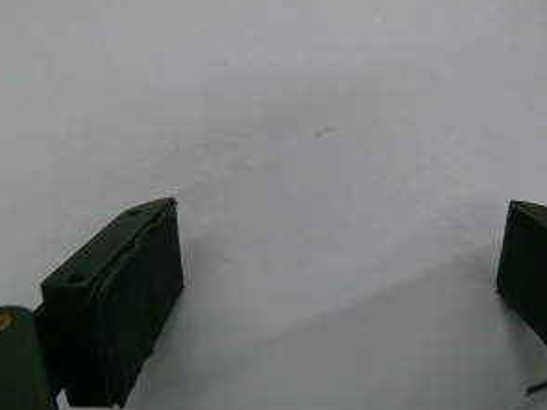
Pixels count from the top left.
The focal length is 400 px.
1. What's the length of the vector from the surface at (87, 388) to the surface at (514, 268)? Measure in inches.
about 3.3 inches
2. Compute the depth of the surface at (514, 268) in camera coordinates. Measure in inches.
about 3.3 inches
3. Say whether the surface at (87, 388) is located less than 5 inches from the camera that shot this. True or false?
true
4. Estimate the distance between the camera and the surface at (533, 250). Measure in inches.
about 3.0 inches
5. From this vantage point, how far off is the surface at (449, 362)? Measure in inches.
about 3.7 inches
